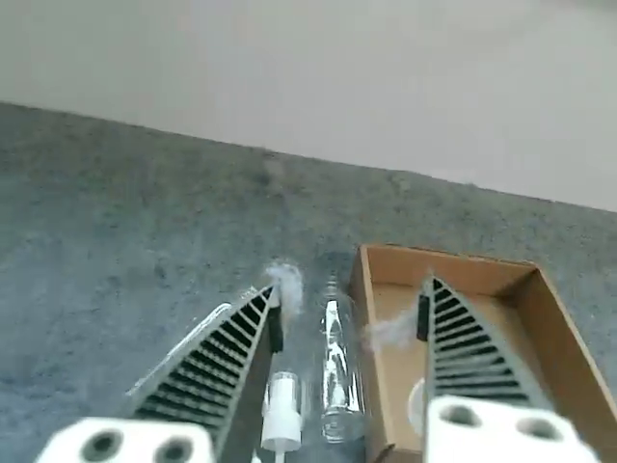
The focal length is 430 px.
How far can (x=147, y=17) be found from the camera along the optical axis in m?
0.394

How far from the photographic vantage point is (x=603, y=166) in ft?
1.597

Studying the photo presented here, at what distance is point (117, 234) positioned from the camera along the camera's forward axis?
1.106 feet

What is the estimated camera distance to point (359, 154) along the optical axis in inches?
18.91

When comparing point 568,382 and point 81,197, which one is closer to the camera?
point 568,382

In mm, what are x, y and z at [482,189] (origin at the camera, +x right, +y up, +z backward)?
(185, 44, -464)

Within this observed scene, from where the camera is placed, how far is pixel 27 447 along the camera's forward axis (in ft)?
0.739

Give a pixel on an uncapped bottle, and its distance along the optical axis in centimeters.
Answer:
[333,367], 28.7 centimeters

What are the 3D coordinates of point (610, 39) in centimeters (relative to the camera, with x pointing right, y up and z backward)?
(27.8, 17.6, -39.7)

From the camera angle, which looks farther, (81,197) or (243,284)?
(81,197)

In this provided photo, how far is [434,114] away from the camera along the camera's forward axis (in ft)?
1.475

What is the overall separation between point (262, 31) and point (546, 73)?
0.273 m

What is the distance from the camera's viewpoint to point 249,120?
0.456 meters

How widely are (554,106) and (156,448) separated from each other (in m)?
0.488

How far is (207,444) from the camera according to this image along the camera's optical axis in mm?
72

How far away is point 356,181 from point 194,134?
0.594 feet

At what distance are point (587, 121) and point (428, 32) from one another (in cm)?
19.9

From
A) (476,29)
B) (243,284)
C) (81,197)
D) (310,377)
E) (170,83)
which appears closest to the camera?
(310,377)
